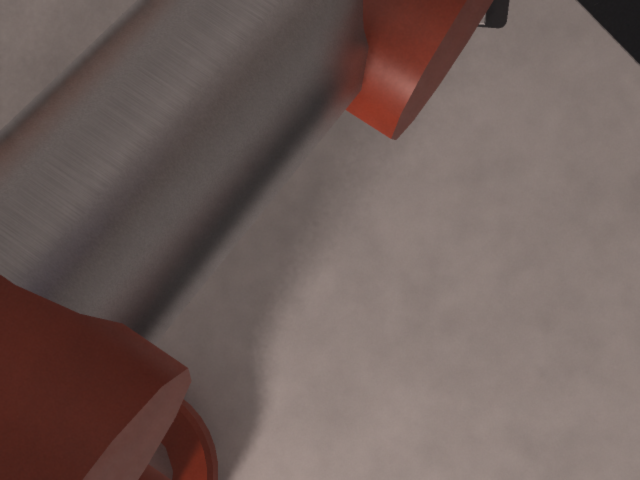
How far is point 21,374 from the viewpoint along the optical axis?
24.6cm

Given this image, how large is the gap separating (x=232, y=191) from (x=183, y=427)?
0.450 metres

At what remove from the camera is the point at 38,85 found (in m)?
0.802

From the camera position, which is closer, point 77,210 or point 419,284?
point 77,210

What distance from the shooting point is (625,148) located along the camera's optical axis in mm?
779

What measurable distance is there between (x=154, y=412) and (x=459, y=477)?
51.8cm

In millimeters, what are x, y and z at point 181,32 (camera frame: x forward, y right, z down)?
(316, -44, -66)

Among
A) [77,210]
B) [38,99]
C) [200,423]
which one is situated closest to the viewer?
[77,210]

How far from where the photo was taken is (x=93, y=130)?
0.294m

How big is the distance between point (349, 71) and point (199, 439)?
44.4cm

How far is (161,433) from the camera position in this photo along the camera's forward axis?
319mm

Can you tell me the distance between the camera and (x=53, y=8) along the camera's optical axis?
31.84 inches

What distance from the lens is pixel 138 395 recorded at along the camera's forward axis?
0.842ft

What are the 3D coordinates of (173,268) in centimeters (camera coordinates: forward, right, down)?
(30.0, -4.5, 0.9)

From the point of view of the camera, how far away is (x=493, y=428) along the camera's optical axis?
2.485ft

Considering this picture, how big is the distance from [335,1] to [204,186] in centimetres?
8.6

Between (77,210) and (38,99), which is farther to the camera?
(38,99)

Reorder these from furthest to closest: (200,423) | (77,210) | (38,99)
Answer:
(200,423)
(38,99)
(77,210)

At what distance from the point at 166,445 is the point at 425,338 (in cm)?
21.3

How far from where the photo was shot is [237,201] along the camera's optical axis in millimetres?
317

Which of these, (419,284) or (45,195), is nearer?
(45,195)

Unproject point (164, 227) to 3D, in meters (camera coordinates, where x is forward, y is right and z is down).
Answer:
(0.295, -0.046, -0.004)

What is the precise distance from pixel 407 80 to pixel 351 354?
0.437 meters
